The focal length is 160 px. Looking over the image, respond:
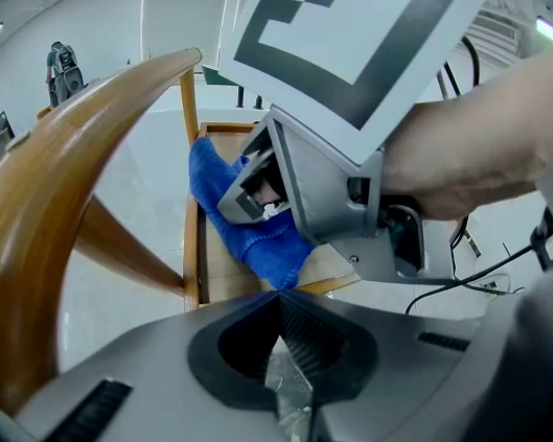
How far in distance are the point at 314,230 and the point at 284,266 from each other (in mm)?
57

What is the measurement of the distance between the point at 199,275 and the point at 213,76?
2424mm

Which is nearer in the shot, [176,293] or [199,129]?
[176,293]

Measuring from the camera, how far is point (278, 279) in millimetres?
125

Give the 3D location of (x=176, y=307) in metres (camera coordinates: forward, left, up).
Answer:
(0.620, 0.468, -0.411)

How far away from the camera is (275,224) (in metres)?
0.143

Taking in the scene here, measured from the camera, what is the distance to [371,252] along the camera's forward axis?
0.304 ft

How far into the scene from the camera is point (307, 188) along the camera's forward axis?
0.222 feet

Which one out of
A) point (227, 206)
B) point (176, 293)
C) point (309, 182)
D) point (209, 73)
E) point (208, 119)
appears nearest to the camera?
point (309, 182)

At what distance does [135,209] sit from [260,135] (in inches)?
46.13

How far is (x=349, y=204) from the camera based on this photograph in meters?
0.061

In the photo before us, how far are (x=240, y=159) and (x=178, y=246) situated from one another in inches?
32.14

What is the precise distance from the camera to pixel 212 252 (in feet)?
0.478

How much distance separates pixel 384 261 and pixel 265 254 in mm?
91

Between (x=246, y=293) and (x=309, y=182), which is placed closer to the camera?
(x=309, y=182)

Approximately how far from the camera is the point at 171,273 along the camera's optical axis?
0.317ft

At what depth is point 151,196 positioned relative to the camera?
846 millimetres

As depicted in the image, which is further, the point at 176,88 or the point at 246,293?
the point at 176,88

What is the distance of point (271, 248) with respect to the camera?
13.6cm

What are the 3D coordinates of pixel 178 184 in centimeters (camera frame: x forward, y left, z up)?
(85.4, 59.7, 21.8)

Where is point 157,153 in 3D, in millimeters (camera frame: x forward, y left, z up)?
(656, 613, 343)

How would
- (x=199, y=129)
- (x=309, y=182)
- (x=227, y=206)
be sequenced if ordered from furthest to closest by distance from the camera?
(x=199, y=129), (x=227, y=206), (x=309, y=182)
